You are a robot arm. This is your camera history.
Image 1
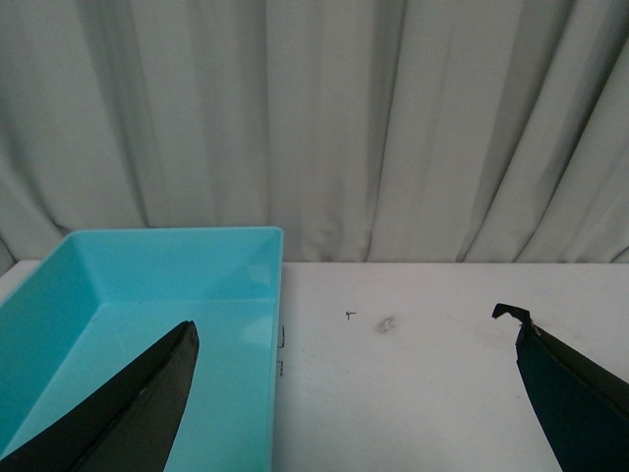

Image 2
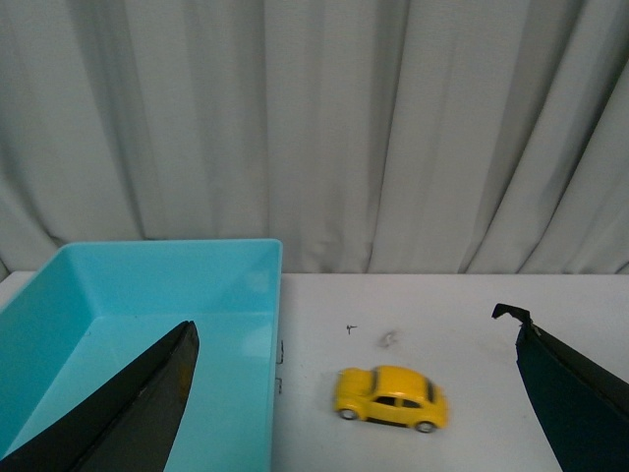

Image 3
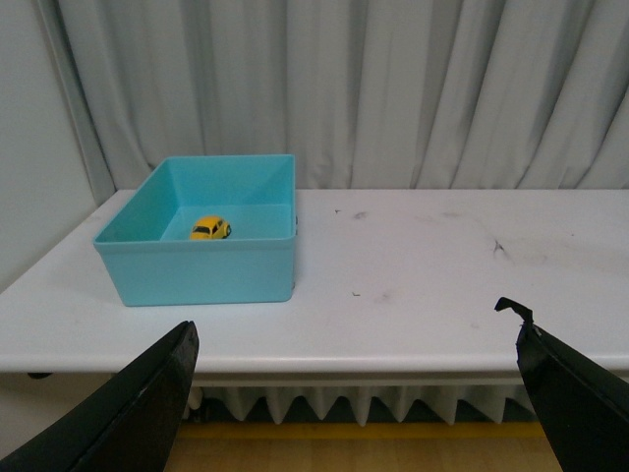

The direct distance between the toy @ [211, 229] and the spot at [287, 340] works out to 23.6cm.
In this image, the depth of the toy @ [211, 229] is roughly 59.8cm.
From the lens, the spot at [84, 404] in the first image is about 6.9cm away.
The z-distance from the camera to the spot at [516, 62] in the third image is 64.0cm.
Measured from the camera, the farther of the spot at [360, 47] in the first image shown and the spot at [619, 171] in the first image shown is the spot at [619, 171] in the first image shown.
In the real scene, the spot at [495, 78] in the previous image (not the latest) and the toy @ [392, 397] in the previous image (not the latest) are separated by 32.7cm, point to point.
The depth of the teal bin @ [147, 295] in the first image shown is 48.1cm.
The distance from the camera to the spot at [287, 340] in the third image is 44.7cm.
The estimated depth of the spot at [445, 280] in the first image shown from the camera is 54.2cm.
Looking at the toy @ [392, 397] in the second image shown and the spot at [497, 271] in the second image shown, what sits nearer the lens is the toy @ [392, 397] in the second image shown.
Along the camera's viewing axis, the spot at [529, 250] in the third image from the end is 56.1cm out.
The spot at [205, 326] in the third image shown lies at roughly 46.3cm from the camera.
